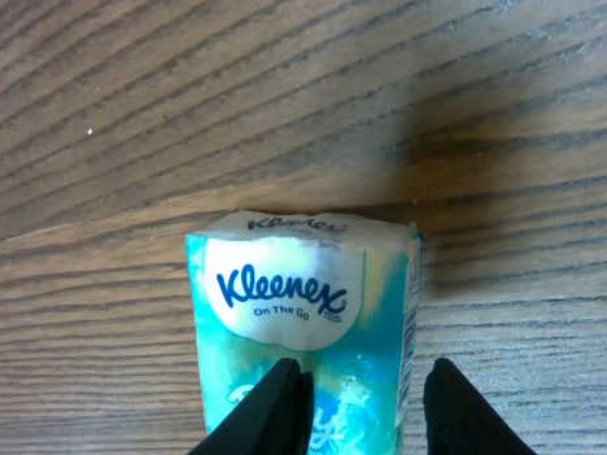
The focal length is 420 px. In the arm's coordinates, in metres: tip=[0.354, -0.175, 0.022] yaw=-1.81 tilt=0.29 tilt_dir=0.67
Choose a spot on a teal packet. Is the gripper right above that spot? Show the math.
Teal packet: pixel (306, 279)
Spot straight below the gripper: (350, 383)
Offset right in the picture ≈ -0.009 m
Offset up in the picture ≈ 0.025 m
Picture right, in the arm's axes = (cos(yaw), sin(yaw)) = (cos(-1.81), sin(-1.81)) = (-0.237, -0.972)
Picture up, in the arm's axes = (-sin(yaw), cos(yaw)) = (0.972, -0.237)
Move = offset right × picture right + offset up × picture up = -0.009 × (-0.237, -0.972) + 0.025 × (0.972, -0.237) = (0.026, 0.003) m
New position = tip + move = (0.354, -0.175) + (0.026, 0.003) = (0.380, -0.172) m
Length of the move = √(0.026² + 0.003²) = 0.026 m
Lined up (within 0.02 m)? 0.026 ≥ 0.02, so no
